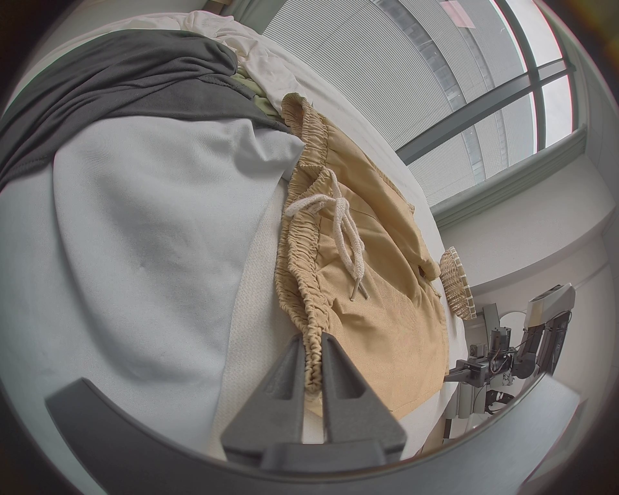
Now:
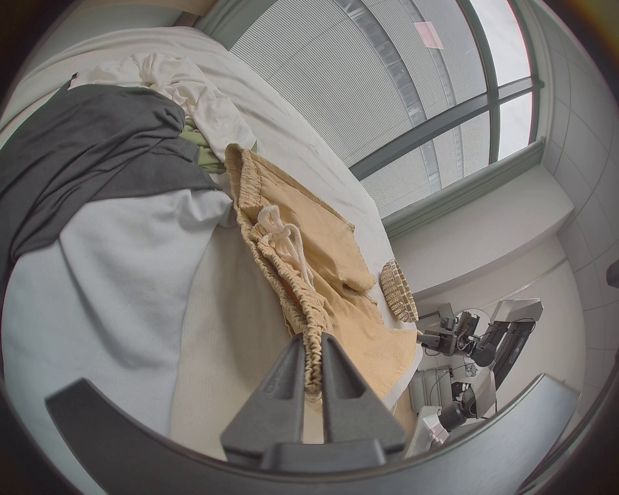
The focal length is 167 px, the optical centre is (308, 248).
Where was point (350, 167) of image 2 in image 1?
[395, 151]
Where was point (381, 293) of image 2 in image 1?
[441, 285]
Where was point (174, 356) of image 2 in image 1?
[216, 361]
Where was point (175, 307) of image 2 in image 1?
[223, 279]
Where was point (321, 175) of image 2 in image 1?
[376, 151]
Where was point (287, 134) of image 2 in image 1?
[337, 107]
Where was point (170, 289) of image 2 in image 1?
[216, 249]
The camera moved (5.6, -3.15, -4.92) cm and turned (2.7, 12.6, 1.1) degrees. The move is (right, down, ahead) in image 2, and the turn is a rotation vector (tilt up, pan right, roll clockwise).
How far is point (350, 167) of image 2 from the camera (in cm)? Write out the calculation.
In image 1: (395, 151)
Lens distortion: too large to triangulate
Depth by eye ≈ 141.2 cm
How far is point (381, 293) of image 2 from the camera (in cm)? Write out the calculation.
In image 1: (441, 285)
Lens distortion: too large to triangulate
Depth by eye ≈ 56.5 cm
